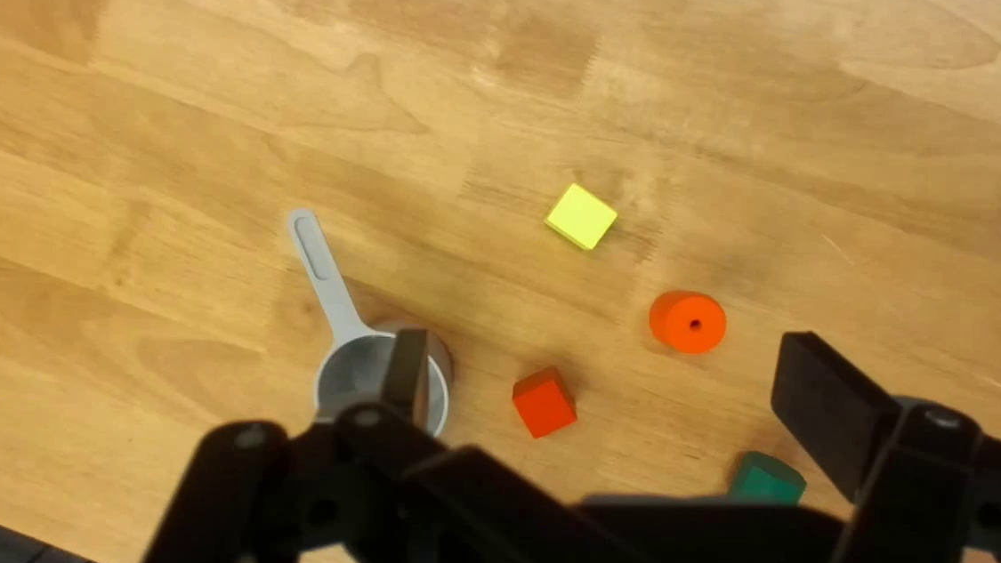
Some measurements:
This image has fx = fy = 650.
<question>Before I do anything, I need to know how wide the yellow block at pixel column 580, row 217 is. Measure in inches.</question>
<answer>1.4 in</answer>
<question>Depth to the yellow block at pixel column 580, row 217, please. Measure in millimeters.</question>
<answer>403 mm</answer>
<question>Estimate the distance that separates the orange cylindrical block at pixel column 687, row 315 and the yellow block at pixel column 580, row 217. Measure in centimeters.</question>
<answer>8.7 cm</answer>
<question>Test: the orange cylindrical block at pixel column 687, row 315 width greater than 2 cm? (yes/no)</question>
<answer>yes</answer>
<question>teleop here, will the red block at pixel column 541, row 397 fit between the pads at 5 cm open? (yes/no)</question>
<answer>yes</answer>
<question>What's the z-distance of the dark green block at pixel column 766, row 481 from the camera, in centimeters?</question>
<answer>41.7 cm</answer>
